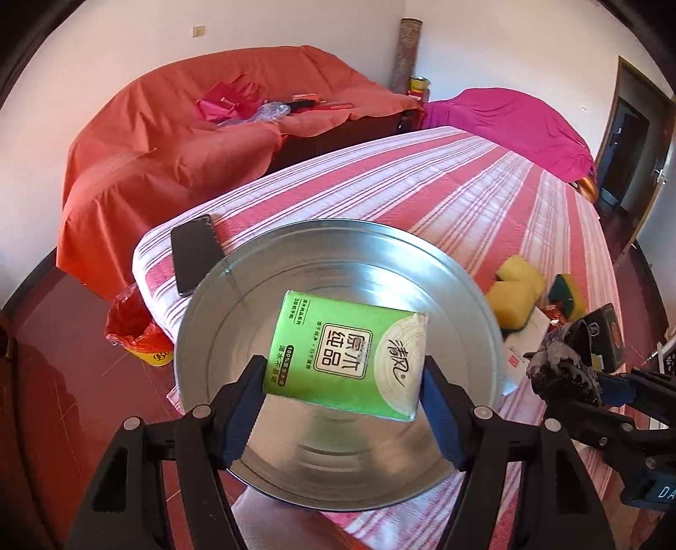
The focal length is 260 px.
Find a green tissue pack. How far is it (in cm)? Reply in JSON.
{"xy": [347, 356], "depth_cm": 10.5}
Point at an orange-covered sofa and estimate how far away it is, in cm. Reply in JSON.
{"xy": [178, 140], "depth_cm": 86.1}
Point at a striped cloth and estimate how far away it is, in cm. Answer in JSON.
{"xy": [444, 186], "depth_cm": 49.2}
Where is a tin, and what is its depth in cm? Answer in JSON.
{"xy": [338, 474], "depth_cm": 16.8}
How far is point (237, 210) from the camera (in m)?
0.399
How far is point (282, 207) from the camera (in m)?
0.404
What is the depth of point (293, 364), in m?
0.104
